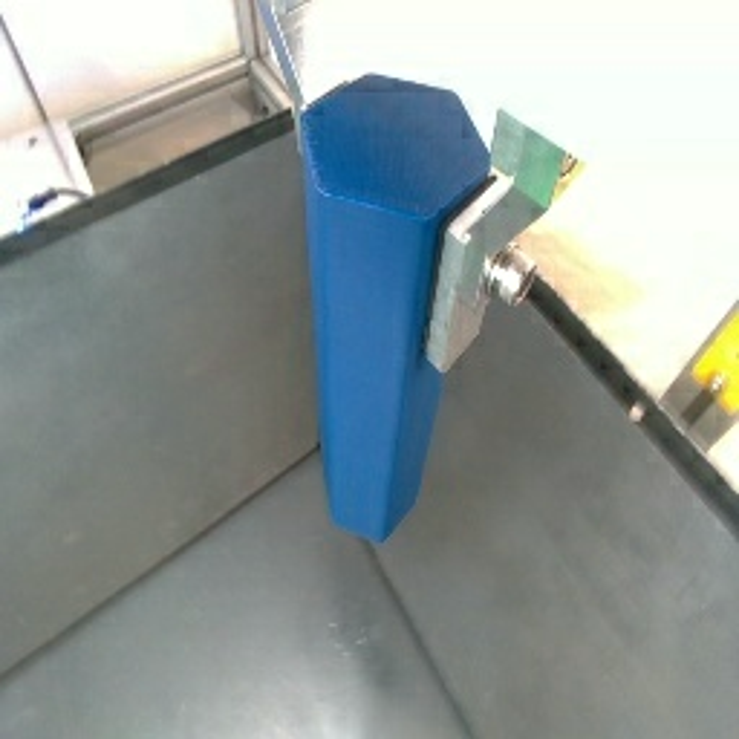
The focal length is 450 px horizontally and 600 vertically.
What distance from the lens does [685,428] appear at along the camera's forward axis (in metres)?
0.276

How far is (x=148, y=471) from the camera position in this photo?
14.59 inches

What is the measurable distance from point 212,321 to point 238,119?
550 millimetres

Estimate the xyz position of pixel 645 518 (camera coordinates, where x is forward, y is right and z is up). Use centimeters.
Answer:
(27.8, 17.7, -6.8)

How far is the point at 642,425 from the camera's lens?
11.51 inches

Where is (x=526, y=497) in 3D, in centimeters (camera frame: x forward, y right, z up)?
(31.9, 11.7, -6.6)

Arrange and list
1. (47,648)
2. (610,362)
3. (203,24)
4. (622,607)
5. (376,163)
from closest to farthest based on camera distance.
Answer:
(376,163), (622,607), (610,362), (47,648), (203,24)

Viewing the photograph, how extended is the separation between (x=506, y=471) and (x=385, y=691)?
0.159 metres

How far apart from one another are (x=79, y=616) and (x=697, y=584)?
43.7cm

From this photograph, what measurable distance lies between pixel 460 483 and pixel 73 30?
0.755 metres

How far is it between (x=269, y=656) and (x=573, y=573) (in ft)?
0.763

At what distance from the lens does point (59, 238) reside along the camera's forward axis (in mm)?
332

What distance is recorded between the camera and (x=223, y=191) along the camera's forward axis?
372 millimetres

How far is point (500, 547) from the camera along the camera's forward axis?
326mm

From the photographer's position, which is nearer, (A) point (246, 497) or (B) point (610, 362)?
(B) point (610, 362)

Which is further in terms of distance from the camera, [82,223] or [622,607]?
[82,223]

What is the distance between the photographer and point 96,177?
70.5cm

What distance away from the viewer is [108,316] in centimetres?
34.6

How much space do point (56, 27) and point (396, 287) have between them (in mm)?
795

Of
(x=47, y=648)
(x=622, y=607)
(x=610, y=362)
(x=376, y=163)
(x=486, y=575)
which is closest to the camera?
(x=376, y=163)

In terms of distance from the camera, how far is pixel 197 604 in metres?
0.375

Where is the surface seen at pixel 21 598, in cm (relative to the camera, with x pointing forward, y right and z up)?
(34.2, -25.9, -13.0)

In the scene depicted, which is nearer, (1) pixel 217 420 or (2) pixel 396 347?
(2) pixel 396 347
